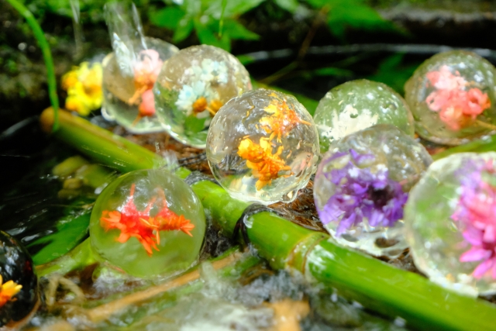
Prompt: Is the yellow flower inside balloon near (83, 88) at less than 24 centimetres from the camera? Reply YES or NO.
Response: NO.

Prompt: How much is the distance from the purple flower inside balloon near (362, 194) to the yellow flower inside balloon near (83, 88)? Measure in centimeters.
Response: 31.4 centimetres.

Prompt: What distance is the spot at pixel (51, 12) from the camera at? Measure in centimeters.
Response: 64.2 centimetres.

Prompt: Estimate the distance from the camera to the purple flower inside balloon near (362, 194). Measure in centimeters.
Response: 35.3 centimetres.

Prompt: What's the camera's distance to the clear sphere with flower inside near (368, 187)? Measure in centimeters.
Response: 35.2 centimetres.

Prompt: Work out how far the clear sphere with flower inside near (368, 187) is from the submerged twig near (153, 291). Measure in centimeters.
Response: 12.7 centimetres.

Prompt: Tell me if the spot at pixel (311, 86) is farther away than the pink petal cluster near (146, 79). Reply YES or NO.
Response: YES.

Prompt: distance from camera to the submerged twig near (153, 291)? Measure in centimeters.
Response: 36.4 centimetres.

